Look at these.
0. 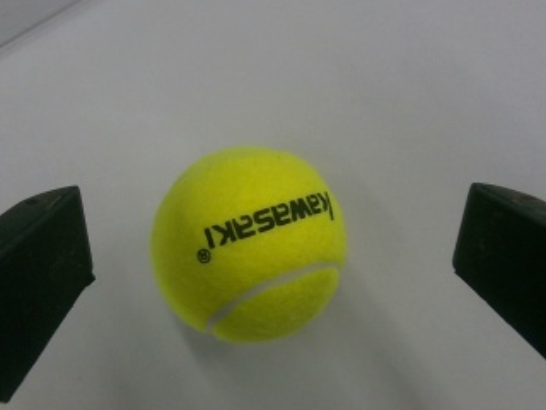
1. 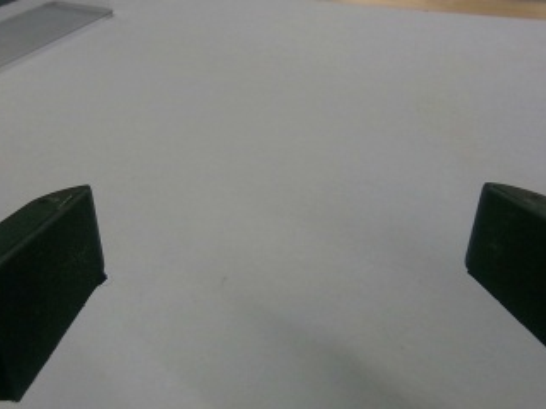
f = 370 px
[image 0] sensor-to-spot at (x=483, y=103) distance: 18.7 centimeters.
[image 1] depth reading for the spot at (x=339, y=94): 26.9 centimeters.
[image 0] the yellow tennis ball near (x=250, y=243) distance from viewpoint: 10.1 centimeters.
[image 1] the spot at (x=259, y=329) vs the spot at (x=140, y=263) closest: The spot at (x=259, y=329).
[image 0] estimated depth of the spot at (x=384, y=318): 15.7 centimeters.
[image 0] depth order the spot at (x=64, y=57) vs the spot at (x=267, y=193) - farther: The spot at (x=64, y=57).
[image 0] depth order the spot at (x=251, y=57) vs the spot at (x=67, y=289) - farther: The spot at (x=251, y=57).
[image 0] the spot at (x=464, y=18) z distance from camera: 20.1 centimeters.
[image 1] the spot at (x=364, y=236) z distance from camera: 17.8 centimeters.
